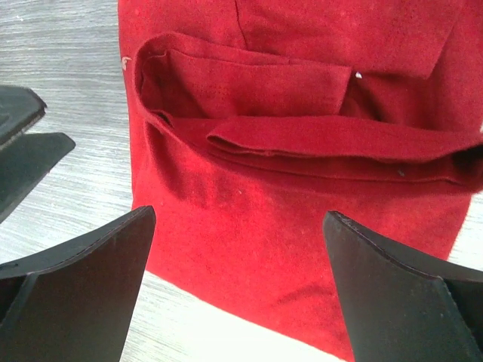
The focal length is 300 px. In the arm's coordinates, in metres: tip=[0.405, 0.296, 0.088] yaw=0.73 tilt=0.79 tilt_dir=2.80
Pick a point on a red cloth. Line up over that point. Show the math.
Red cloth: pixel (281, 112)
Going straight down, the gripper lands at: (268, 196)
Error right in the image ≈ 0.007 m
Error up in the image ≈ 0.051 m
Image right, in the arm's axes = (cos(yaw), sin(yaw)) = (cos(0.73), sin(0.73)) = (0.745, 0.667)
Image up, in the arm's axes = (-sin(yaw), cos(yaw)) = (-0.667, 0.745)
Move = error right * image right + error up * image up = 0.007 * (0.745, 0.667) + 0.051 * (-0.667, 0.745) = (-0.029, 0.043) m
Target = tip + move = (0.405, 0.296) + (-0.029, 0.043) = (0.376, 0.339) m
Distance to move = sqrt((-0.029)^2 + 0.043^2) = 0.052 m
Lined up before moving (within 0.02 m)? 0.052 >= 0.02, so no
